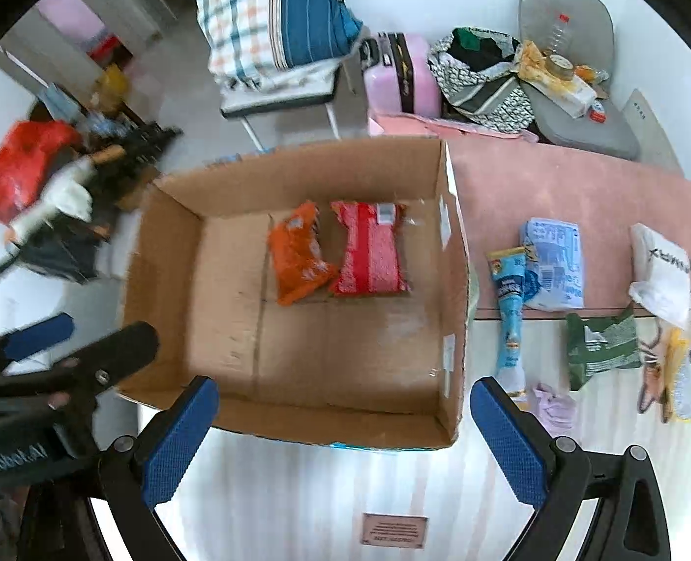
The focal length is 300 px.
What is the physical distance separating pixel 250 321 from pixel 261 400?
0.287ft

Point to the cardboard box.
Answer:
[454, 302]

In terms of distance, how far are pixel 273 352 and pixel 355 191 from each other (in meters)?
0.19

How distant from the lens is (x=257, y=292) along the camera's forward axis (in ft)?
1.09

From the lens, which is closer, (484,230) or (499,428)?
(499,428)

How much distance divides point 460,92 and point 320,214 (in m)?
0.68

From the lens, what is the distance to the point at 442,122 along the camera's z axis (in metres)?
0.76

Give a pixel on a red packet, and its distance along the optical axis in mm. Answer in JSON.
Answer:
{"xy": [371, 256], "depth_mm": 280}

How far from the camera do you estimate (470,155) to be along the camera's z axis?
12.95 inches

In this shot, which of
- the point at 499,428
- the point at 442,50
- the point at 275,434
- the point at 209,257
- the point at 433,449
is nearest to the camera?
the point at 499,428

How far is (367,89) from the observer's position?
741 millimetres

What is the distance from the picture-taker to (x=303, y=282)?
306 mm

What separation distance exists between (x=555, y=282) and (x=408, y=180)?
17.9 cm

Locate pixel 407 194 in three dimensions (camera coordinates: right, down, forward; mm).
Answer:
(66, -93, 313)

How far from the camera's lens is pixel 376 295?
0.994 ft

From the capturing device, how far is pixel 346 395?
284 millimetres

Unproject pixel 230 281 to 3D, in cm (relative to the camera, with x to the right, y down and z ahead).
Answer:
(-13.6, 0.0, 34.2)

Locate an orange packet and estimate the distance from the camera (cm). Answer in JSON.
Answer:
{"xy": [297, 261], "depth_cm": 29.6}

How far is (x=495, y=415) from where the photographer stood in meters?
0.09
